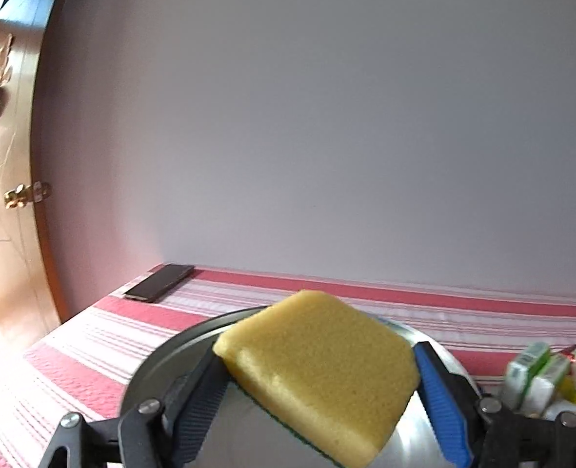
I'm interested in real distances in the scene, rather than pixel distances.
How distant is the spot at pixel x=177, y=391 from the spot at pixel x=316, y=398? ~4.2 cm
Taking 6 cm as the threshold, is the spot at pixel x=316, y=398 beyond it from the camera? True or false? true
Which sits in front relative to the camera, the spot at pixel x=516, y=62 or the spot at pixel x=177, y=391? the spot at pixel x=177, y=391
